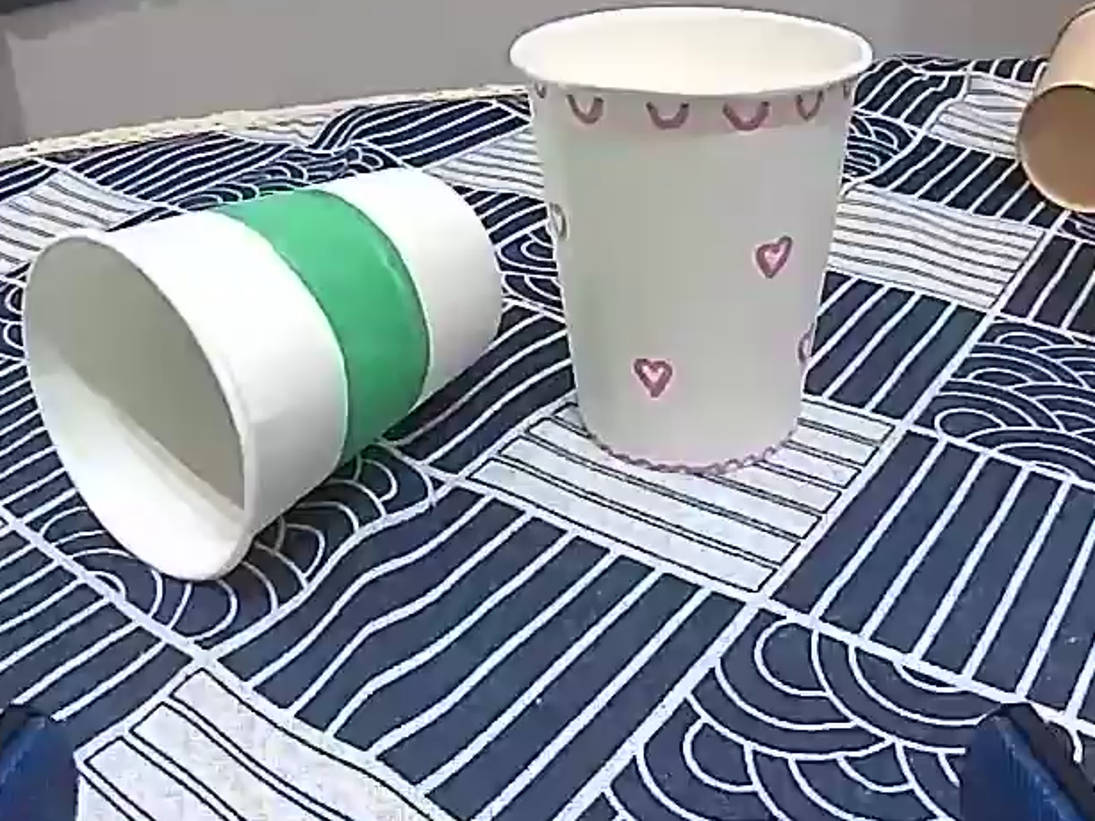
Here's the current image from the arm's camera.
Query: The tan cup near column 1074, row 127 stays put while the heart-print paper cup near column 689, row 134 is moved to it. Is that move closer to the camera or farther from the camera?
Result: farther
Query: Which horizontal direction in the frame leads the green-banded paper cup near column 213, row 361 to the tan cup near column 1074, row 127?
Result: right
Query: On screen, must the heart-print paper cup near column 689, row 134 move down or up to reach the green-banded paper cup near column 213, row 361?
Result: down
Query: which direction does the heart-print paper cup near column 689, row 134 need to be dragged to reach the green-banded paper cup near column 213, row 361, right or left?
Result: left
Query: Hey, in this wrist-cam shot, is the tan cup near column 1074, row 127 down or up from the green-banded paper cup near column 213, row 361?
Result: up
